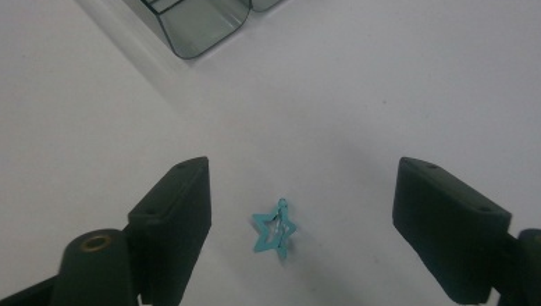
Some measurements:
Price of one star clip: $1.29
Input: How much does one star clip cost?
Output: One star clip costs $1.29.
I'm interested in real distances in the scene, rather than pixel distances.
Input: How far is pixel (x=480, y=143) located from pixel (x=113, y=181)? Tell me briefly.
Output: I'd say 21.6 cm.
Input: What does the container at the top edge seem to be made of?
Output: It looks like smooth, slightly shiny plastic or metal.
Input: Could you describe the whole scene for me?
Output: Two dark gripper fingers reach in from the left and right over a plain pale surface. Between them lies a little teal star-shaped clip. At the top edge, part of a greyish container with a dark rim is in view.
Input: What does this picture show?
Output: It shows a teal star-shaped clip lying on a pale surface between the two dark fingers of a gripper, with part of a greyish container at the top.
Input: Compared with pixel (x=185, y=105), is the small teal star-shaped clip @ (x=276, y=231) farther from the camera?
Output: no
